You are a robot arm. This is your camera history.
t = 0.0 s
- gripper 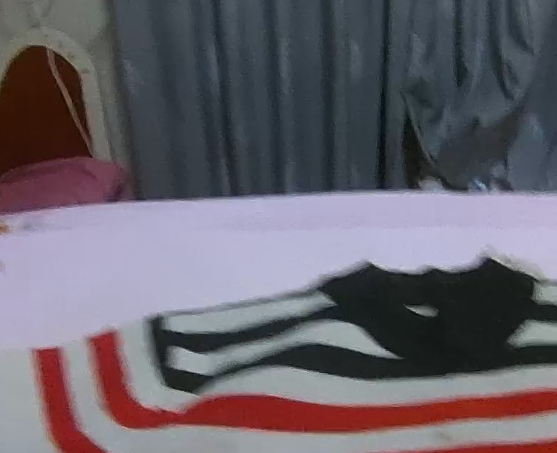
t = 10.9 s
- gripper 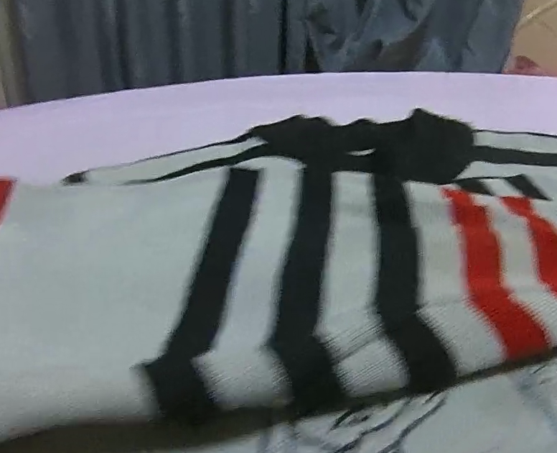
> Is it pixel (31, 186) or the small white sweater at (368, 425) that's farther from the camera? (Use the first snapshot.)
Pixel (31, 186).
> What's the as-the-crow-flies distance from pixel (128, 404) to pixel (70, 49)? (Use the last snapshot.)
145.6 cm.
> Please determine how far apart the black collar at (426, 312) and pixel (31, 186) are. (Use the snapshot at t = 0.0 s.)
146.6 cm.
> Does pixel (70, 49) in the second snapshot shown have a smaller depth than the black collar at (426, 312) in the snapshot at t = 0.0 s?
No.
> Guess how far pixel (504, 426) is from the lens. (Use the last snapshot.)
14.9 cm.
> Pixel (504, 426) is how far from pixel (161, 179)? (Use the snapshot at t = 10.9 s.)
21.6 cm.
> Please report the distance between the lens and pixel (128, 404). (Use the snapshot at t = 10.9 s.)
14.4 cm.
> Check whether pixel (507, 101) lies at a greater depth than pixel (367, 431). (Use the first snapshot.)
Yes.
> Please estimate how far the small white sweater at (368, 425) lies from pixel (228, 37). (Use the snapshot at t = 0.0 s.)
134.7 cm.
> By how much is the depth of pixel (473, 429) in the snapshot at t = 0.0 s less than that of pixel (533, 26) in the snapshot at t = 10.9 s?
128.3 cm.
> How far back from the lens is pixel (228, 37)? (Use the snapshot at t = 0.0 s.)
143.6 cm.
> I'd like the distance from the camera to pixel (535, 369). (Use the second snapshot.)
17.0 cm.
